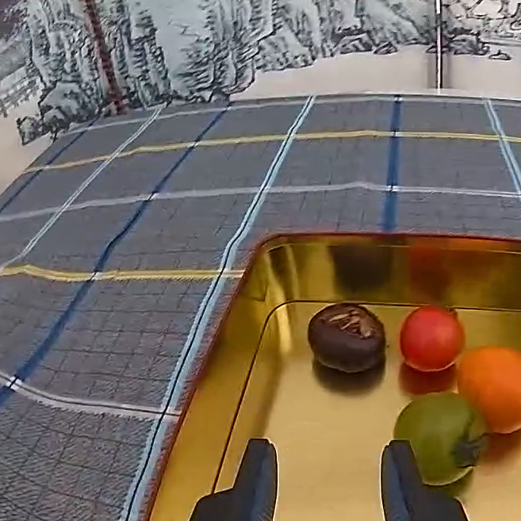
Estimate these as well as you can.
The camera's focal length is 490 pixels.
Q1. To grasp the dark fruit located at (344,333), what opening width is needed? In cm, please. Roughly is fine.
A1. The dark fruit located at (344,333) measures 4 centimeters across.

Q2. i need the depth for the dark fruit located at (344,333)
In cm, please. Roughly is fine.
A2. The estimated depth of the dark fruit located at (344,333) from the camera is 23 centimeters.

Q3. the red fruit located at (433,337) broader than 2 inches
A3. No.

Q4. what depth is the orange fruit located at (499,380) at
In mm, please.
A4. The range from the camera to the orange fruit located at (499,380) is 192 millimeters.

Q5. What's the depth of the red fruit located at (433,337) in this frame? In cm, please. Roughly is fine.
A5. From the lens, the red fruit located at (433,337) is about 22 centimeters away.

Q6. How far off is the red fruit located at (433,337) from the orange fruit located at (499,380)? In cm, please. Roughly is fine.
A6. As the crow flies, the orange fruit located at (499,380) to the red fruit located at (433,337) is 4 centimeters.

